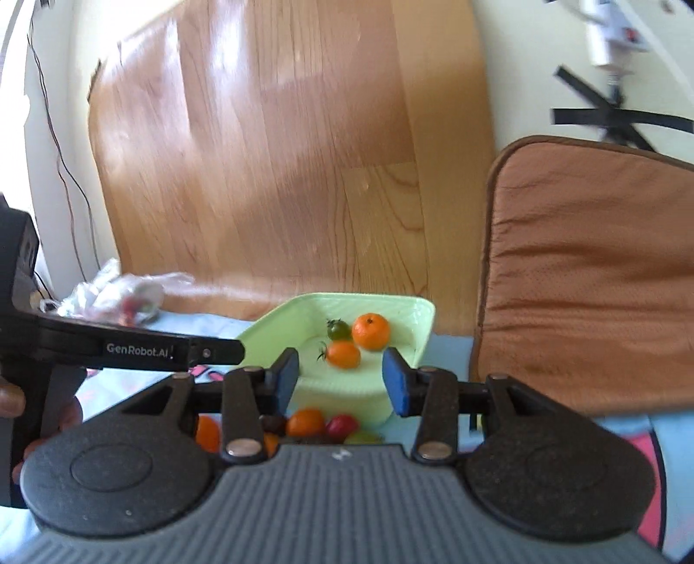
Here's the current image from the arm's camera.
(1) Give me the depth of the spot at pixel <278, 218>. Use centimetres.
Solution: About 41.9 centimetres from the camera.
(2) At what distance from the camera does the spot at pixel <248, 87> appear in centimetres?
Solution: It's 35.2 centimetres away.
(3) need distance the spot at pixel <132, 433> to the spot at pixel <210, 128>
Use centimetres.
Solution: About 44.7 centimetres.
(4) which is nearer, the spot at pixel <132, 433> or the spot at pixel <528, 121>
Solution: The spot at pixel <132, 433> sits closer.
